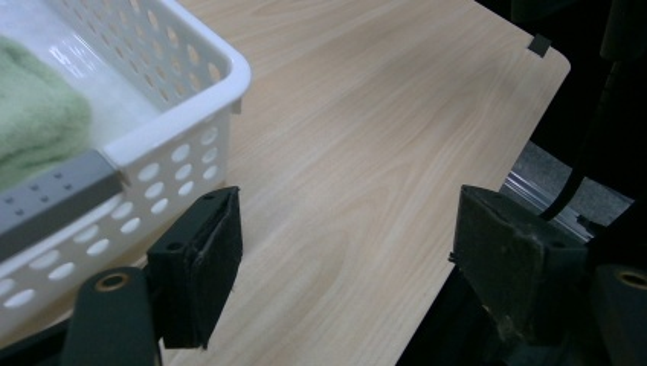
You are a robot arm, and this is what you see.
What's the distance to the surface at (251, 188) from the camera position? In centimeters, please.
19.9 centimeters
What's the distance to the toy seen at (38, 122) from the camera position? In centimeters, please.
14.0 centimeters
What's the distance to the surface at (435, 273) from the camera position? In centimeters, please.
19.8 centimeters
What's the distance to the surface at (533, 86) from the camera position? In centimeters, please.
34.2 centimeters
What's the distance to the surface at (452, 23) from the camera position? In centimeters, please.
37.5 centimeters
What's the distance to the surface at (441, 321) from the camera position? In centimeters, please.
27.7 centimeters
distance from camera to the surface at (2, 147)? In centimeters, please.
13.2 centimeters
The surface at (423, 200) is how far from the camera? In centimeters, please.
22.6 centimeters
